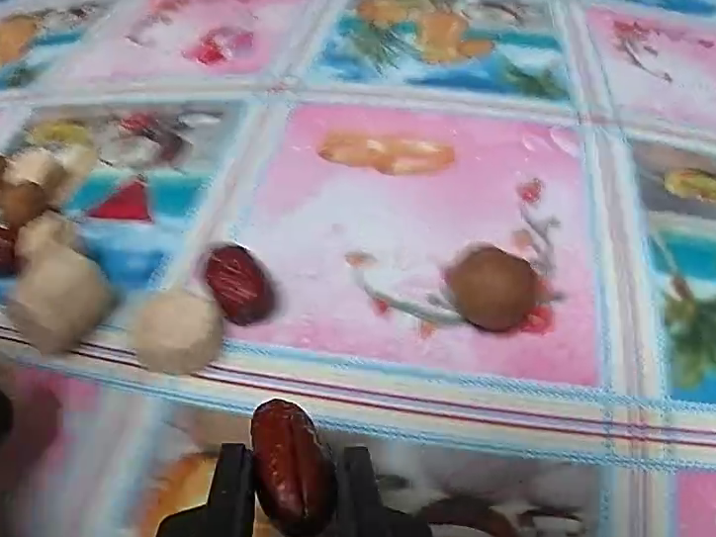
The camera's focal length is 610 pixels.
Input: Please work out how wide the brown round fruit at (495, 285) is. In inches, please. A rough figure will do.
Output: 1 inch.
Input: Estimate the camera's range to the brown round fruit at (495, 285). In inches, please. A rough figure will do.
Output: 6 inches.
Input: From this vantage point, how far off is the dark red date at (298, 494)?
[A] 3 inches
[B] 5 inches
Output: B
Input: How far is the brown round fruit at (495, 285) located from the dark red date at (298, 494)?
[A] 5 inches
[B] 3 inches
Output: B
